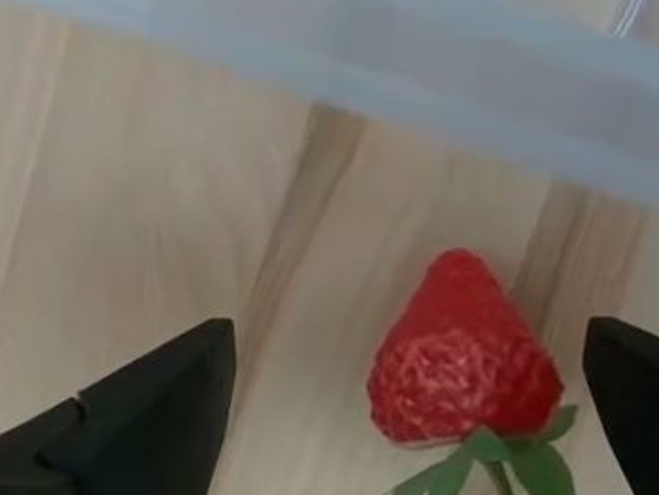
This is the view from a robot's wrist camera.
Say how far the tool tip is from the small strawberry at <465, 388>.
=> 16mm
